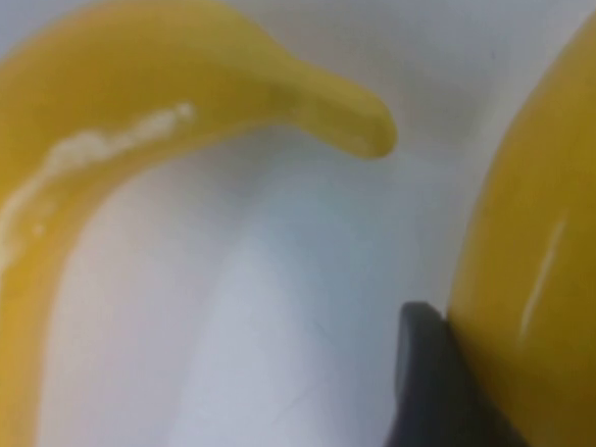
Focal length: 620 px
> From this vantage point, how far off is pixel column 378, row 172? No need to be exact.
16 cm
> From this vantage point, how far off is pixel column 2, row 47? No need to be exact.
17 cm
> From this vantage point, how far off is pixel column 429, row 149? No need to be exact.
16 cm
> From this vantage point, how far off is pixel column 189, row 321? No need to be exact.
18 cm
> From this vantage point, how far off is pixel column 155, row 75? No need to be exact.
15 cm
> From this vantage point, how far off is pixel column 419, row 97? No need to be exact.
16 cm
